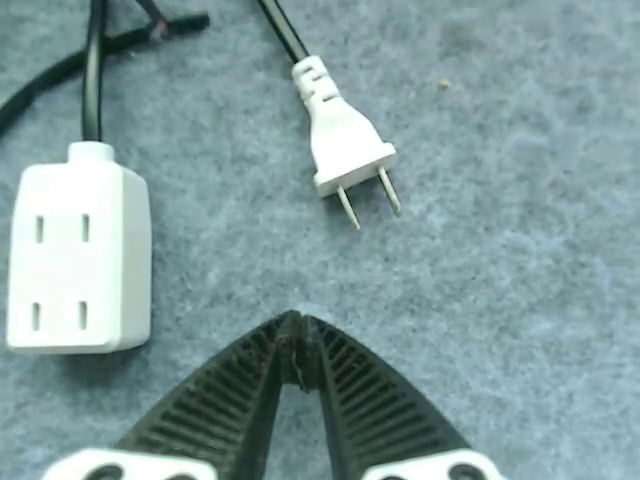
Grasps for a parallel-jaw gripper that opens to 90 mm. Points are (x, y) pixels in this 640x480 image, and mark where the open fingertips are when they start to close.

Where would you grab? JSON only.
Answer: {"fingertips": [[82, 133], [121, 372]]}

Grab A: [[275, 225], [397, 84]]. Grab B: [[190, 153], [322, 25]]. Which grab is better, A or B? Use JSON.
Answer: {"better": "A", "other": "slips"}

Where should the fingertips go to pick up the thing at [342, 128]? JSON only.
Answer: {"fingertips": [[233, 176], [460, 126]]}

